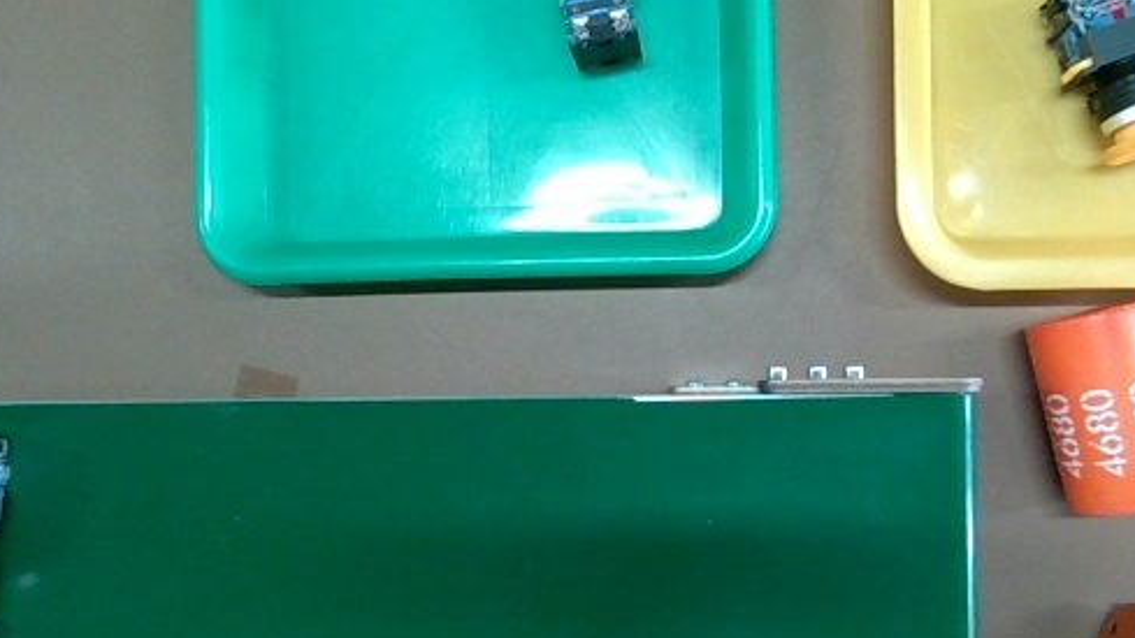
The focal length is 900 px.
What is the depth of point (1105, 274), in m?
0.367
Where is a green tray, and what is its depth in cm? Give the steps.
Position in the image: (398, 119)
Endpoints: (198, 41), (771, 34)
Size in pixels = sqrt((771 - 198)^2 + (41 - 34)^2) = 573 px
Physical size ≈ 25.0 cm
Distance = focal length * physical size / size in pixels = 900 * 25.0 / 573 = 39.3 cm
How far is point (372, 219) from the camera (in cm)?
41.0
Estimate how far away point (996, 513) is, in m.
0.393
